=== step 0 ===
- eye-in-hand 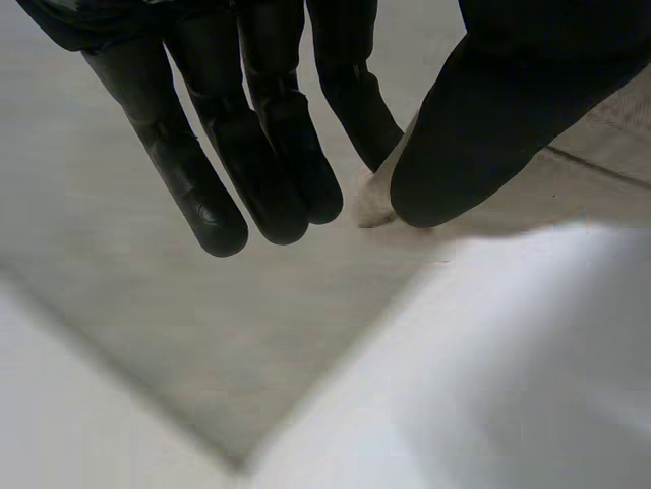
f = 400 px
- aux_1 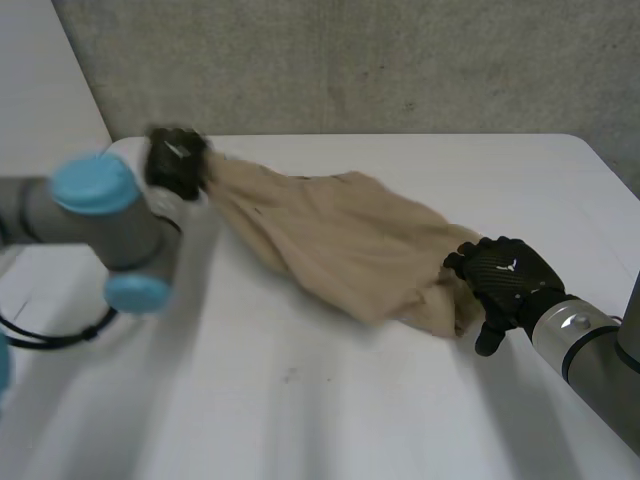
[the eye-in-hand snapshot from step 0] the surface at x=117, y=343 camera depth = 0.520 m
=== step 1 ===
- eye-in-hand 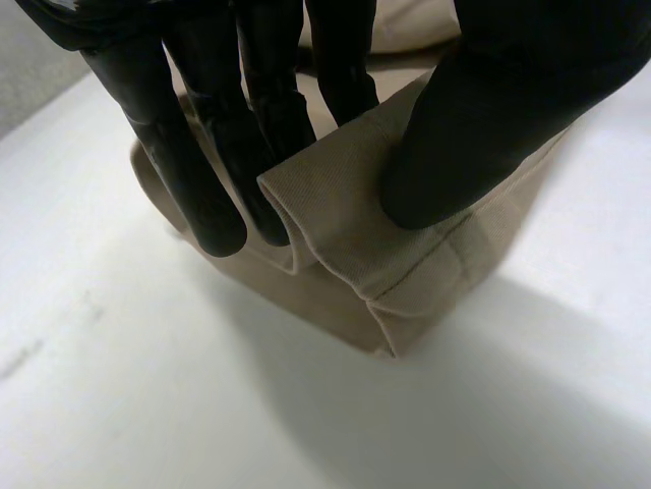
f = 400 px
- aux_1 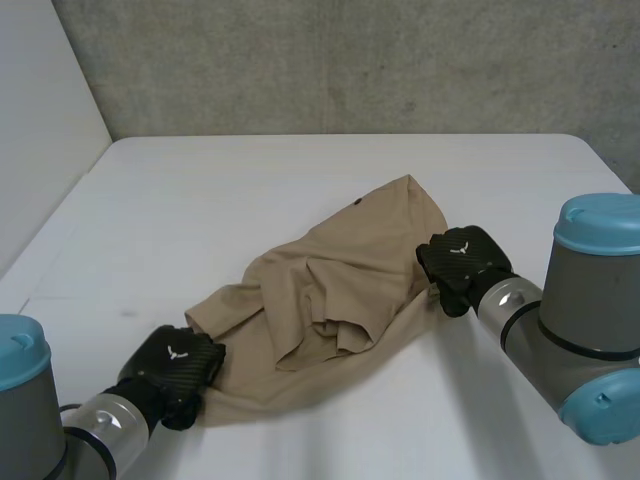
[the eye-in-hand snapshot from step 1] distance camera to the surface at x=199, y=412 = 0.175 m
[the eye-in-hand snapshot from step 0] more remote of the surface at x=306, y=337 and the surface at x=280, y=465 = The surface at x=306, y=337
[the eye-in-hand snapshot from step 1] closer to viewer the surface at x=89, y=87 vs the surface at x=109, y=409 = The surface at x=109, y=409
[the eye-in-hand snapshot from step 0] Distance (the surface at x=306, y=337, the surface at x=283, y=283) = 0.081 m
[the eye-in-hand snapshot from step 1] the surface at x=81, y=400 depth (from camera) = 0.187 m
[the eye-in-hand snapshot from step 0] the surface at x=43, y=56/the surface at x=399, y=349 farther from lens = The surface at x=43, y=56
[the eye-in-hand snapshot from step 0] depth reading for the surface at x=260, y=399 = 0.548 m
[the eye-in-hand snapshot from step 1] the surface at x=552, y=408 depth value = 0.160 m
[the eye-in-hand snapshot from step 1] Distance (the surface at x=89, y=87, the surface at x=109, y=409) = 0.578 m
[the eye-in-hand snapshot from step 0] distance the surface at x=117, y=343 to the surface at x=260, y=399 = 0.204 m
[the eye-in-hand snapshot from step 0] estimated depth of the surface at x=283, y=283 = 0.546 m
